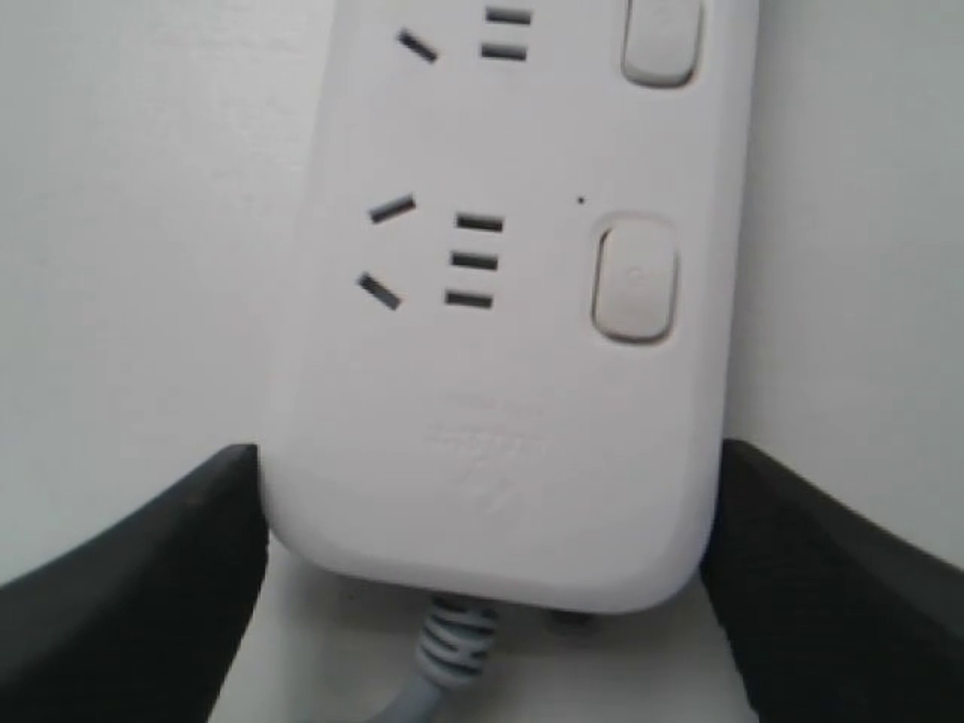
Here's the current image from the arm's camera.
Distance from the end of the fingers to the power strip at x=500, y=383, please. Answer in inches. 1.0 inches
